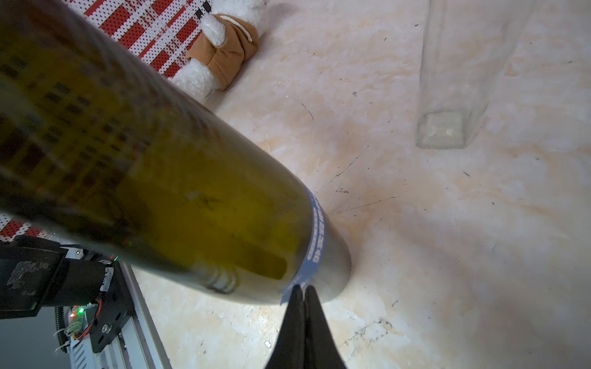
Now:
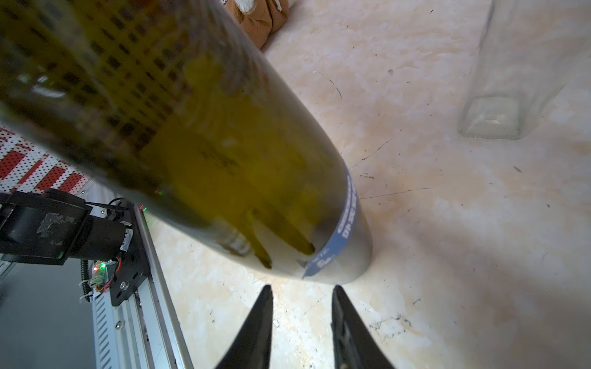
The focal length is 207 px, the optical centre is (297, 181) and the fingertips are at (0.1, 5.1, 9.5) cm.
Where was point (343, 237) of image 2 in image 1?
[314, 262]
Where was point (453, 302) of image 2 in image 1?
[426, 299]
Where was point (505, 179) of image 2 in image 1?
[457, 183]
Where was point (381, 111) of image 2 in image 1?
[349, 130]
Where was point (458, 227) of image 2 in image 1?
[424, 230]
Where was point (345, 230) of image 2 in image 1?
[315, 256]
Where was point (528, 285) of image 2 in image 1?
[485, 275]
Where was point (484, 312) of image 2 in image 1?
[452, 304]
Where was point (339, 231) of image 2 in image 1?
[309, 257]
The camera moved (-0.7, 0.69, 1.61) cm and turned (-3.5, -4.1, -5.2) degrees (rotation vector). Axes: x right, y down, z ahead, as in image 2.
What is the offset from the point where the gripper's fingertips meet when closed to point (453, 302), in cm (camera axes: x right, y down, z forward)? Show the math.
Match in image 1: (426, 299)
Lens distortion: small
With the camera's turn undone = (426, 299) rotated by (3.5, 4.1, 5.2) degrees = (431, 300)
Disparity in x = 431 - 453 = -22 px
Pixels from centre = 431 - 297 = 134 px
Depth = (focal length * move right - pixels from centre * move ahead) / disparity = (207 * (-0.7) - 134 * 1.61) / (-22) = (-144.9 - 215.74) / (-22) = -360.64 / (-22) = 16.4 cm
Right of the camera: about 12.4 cm
Down from the camera: about 9.0 cm
From the fingertips = (right, down, depth) - fingertips = (12.4, 9.0, 16.4) - (0.1, 5.1, 9.5) = (12.3, 3.9, 6.9) cm
Is that point where the fingertips would close? no
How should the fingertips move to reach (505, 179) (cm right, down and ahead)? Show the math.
Match in image 1: (457, 183)
Lens distortion: small
With the camera's turn undone = (457, 183) rotated by (3.5, 4.1, 5.2) degrees = (482, 186)
Disparity in x = 482 - 505 = -23 px
Pixels from centre = 482 - 297 = 185 px
Depth = (focal length * move right - pixels from centre * move ahead) / disparity = (207 * (-0.7) - 185 * 1.61) / (-23) = (-144.9 - 297.85) / (-23) = -442.75 / (-23) = 19.2 cm
Right of the camera = (x - centre x) * depth / focal length = (505 - 297) * 19.2 / 207 = 19.3 cm
Down from the camera = (y - centre y) * depth / focal length = (179 - 181) * 19.2 / 207 = -0.2 cm
From the fingertips = (right, down, depth) - fingertips = (19.3, -0.2, 19.2) - (0.1, 5.1, 9.5) = (19.2, -5.3, 9.7) cm
Is that point where the fingertips would close? no
